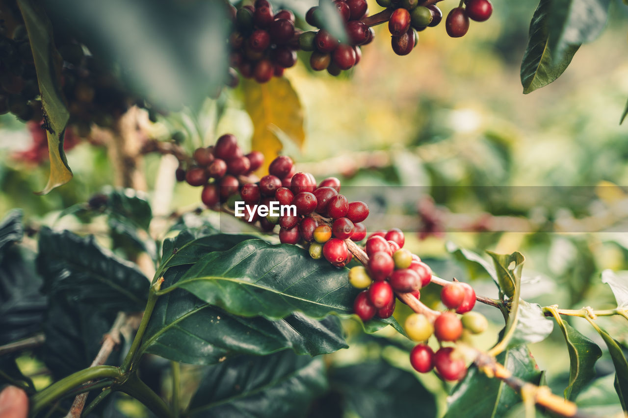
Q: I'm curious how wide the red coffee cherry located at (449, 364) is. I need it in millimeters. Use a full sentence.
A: For the red coffee cherry located at (449, 364), the width is 14 mm.
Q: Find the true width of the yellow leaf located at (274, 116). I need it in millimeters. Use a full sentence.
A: The width across the yellow leaf located at (274, 116) works out to 37 mm.
